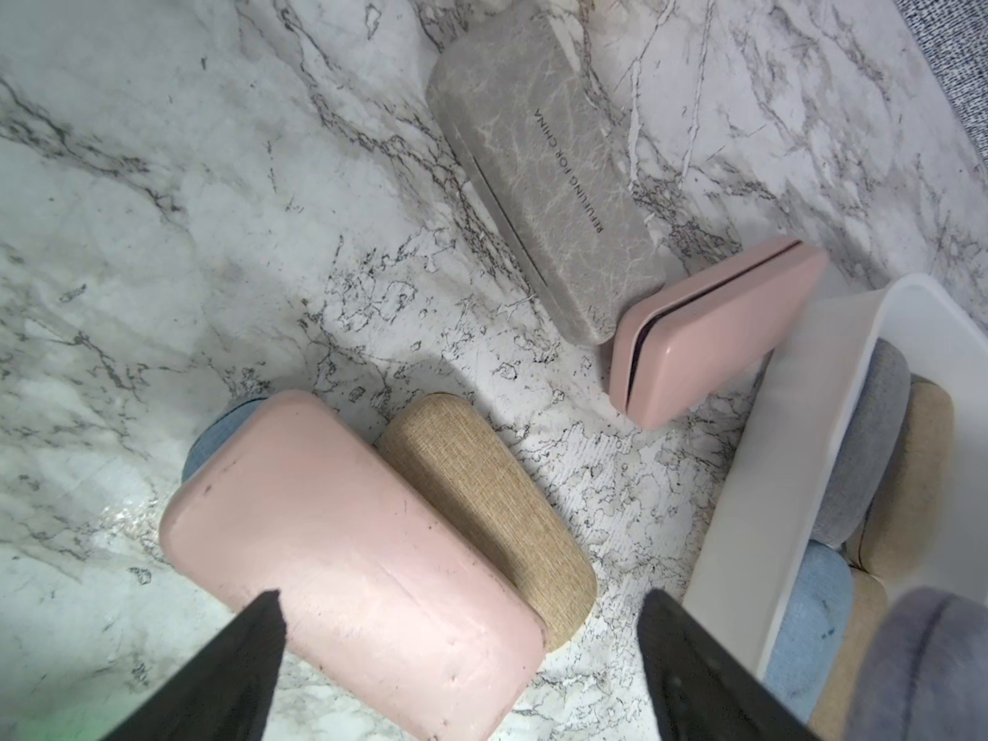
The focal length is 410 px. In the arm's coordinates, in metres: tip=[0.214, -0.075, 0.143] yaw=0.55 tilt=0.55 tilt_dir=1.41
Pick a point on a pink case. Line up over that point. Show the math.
Pink case: pixel (294, 515)
Going straight down, the gripper lands at: (385, 508)
Error right in the image: about -0.033 m
Error up in the image: about 0.002 m
Image right, in the arm's axes = (cos(yaw), sin(yaw)) = (cos(0.55), sin(0.55)) = (0.853, 0.523)
Image up, in the arm's axes = (-sin(yaw), cos(yaw)) = (-0.523, 0.853)
Move = error right * image right + error up * image up = -0.033 * (0.853, 0.523) + 0.002 * (-0.523, 0.853) = (-0.029, -0.016) m
New position = tip + move = (0.214, -0.075) + (-0.029, -0.016) = (0.185, -0.091) m
Length of the move = sqrt((-0.029)^2 + (-0.016)^2) = 0.033 m
Already lined up (within 0.02 m)? 0.033 >= 0.02, so no
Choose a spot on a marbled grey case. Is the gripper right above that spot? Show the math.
Marbled grey case: pixel (516, 117)
Going straight down, the gripper lands at: (385, 508)
Error right in the image: about 0.075 m
Error up in the image: about 0.163 m
Image right, in the arm's axes = (cos(yaw), sin(yaw)) = (cos(0.55), sin(0.55)) = (0.853, 0.523)
Image up, in the arm's axes = (-sin(yaw), cos(yaw)) = (-0.523, 0.853)
Move = error right * image right + error up * image up = 0.075 * (0.853, 0.523) + 0.163 * (-0.523, 0.853) = (-0.021, 0.178) m
New position = tip + move = (0.214, -0.075) + (-0.021, 0.178) = (0.193, 0.103) m
Length of the move = sqrt((-0.021)^2 + 0.178^2) = 0.179 m
Lined up (within 0.02 m)? 0.179 >= 0.02, so no
